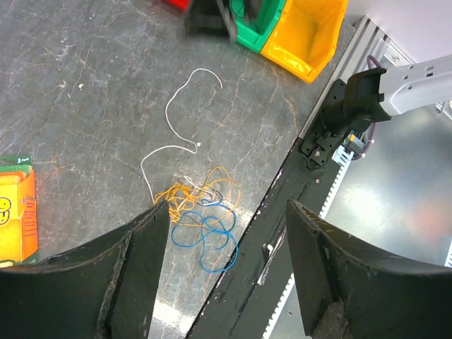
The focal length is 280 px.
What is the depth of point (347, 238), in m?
0.09
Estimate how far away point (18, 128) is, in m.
0.39
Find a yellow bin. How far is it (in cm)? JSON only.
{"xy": [300, 45], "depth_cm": 58.2}
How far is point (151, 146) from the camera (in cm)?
44.9
